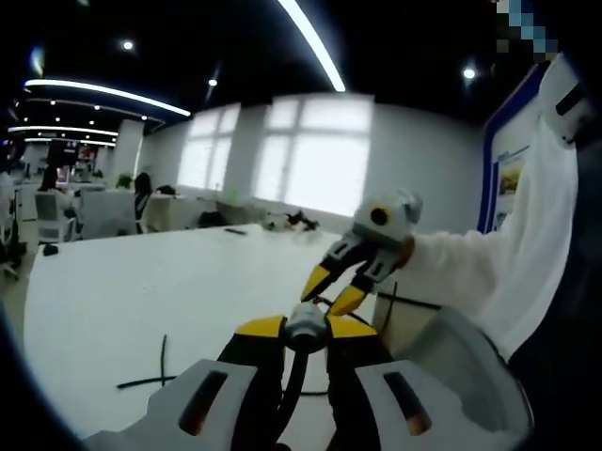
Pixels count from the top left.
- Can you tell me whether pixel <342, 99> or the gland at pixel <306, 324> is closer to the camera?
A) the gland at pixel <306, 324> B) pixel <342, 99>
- A)
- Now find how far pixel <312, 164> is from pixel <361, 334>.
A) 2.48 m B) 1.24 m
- A)
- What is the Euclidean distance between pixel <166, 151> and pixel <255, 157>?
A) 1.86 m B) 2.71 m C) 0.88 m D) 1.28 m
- B)
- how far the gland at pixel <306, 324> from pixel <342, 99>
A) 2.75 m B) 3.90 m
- A)
